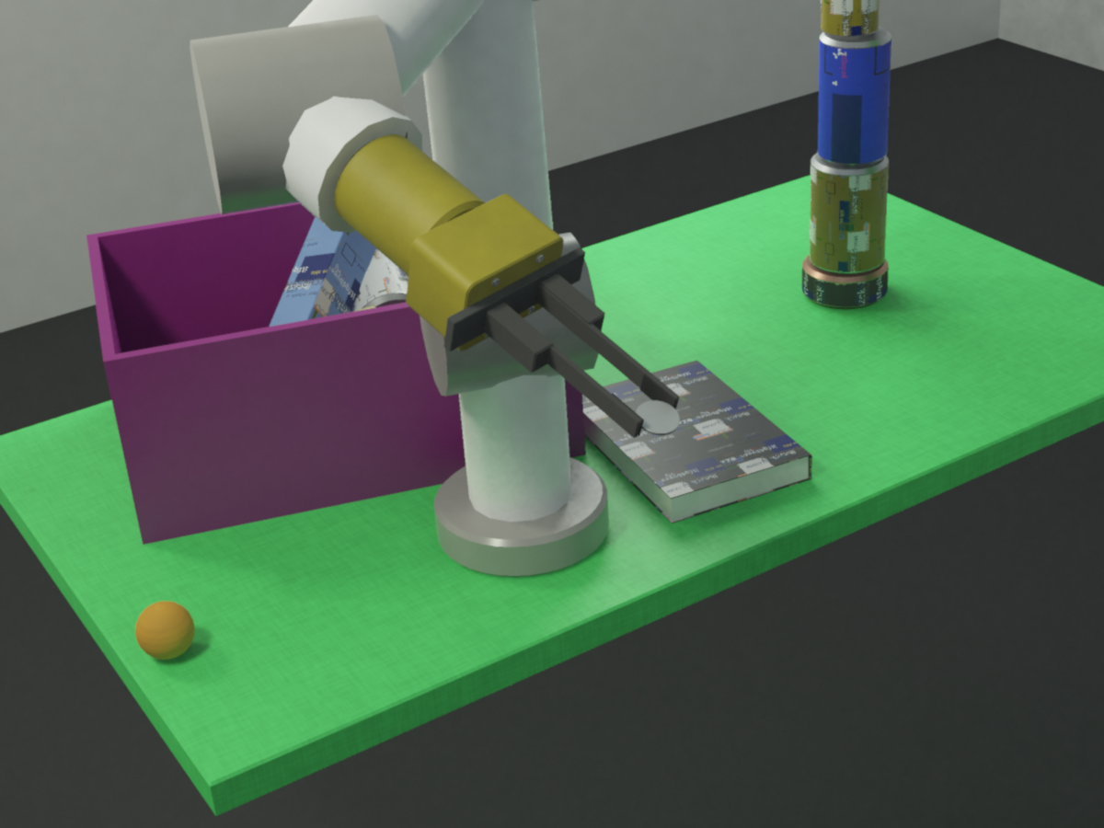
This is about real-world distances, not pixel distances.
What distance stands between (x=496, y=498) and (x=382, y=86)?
41.4cm

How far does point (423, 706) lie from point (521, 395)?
24.0 centimetres

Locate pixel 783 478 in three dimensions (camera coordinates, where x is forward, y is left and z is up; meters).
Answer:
(1.426, -0.191, -0.054)

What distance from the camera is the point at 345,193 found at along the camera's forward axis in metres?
1.007

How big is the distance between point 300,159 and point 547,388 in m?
0.347

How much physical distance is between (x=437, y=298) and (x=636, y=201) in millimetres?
3250

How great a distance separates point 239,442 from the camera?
4.572 feet

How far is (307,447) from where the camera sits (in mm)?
1413

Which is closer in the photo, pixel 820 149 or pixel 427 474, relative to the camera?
pixel 427 474

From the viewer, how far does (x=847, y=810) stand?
2322 millimetres

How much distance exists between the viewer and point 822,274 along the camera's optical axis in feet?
5.564

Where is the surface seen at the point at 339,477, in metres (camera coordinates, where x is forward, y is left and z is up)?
(1.435, 0.177, -0.053)

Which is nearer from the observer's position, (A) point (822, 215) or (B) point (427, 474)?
(B) point (427, 474)

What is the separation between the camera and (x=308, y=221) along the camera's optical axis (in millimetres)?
1590

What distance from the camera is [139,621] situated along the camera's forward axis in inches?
49.61

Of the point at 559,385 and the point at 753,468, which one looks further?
the point at 753,468

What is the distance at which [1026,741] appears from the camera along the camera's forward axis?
2421 mm
